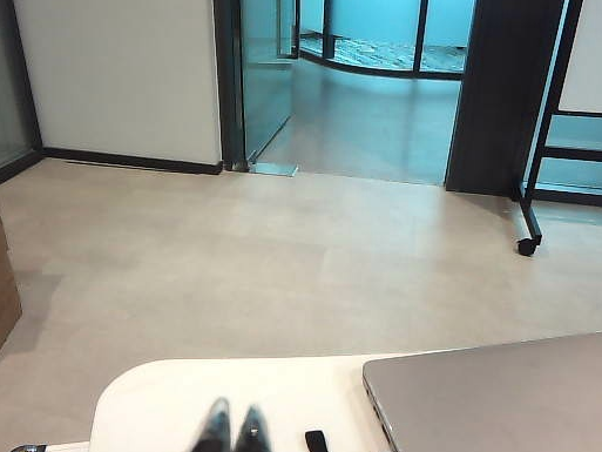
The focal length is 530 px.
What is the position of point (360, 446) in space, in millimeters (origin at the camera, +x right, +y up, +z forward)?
(42, -155, 380)

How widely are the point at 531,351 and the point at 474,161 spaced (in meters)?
1.998

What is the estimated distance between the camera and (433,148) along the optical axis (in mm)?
2892

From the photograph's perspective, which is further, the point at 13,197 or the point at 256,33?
the point at 256,33

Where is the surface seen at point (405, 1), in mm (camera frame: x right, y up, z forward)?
(742, 1597, 3803)

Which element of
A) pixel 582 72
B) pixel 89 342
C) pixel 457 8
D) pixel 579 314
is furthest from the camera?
pixel 457 8

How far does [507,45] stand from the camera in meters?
2.068

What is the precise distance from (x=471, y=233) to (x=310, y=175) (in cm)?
81.1

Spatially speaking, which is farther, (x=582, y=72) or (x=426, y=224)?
(x=426, y=224)

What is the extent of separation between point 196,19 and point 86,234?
3.253 feet

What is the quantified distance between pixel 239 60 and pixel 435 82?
2.169m

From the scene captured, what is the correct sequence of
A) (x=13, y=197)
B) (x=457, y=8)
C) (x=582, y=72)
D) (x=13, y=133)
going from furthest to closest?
(x=457, y=8) → (x=13, y=133) → (x=13, y=197) → (x=582, y=72)

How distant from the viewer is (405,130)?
315.3 cm

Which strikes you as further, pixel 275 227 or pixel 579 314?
pixel 275 227

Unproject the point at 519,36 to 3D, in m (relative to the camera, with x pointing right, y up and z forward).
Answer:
(0.828, 0.718, 2.046)

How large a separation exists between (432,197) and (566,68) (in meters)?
0.728

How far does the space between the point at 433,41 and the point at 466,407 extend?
3729 mm

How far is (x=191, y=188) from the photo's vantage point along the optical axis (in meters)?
2.377

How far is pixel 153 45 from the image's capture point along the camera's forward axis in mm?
2294

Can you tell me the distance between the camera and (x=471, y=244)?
1.985 m

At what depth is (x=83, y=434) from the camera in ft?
3.917

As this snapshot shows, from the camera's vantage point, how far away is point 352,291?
170.0cm

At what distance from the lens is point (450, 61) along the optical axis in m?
3.773
